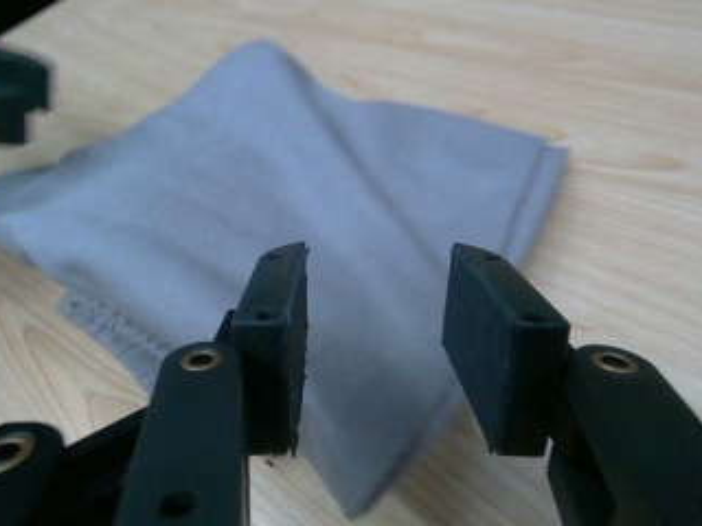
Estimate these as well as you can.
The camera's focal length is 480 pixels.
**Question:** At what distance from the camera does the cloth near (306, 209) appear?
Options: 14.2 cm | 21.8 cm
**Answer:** 21.8 cm

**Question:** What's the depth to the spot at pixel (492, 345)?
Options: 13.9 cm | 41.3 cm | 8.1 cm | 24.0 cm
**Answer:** 8.1 cm

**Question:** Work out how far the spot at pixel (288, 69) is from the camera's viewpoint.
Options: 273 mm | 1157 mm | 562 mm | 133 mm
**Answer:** 273 mm

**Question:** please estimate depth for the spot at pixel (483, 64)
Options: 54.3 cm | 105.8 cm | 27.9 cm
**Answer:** 27.9 cm

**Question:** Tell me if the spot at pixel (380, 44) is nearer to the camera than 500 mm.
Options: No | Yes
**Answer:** Yes

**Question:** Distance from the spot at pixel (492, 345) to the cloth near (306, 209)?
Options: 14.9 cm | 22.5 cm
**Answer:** 14.9 cm

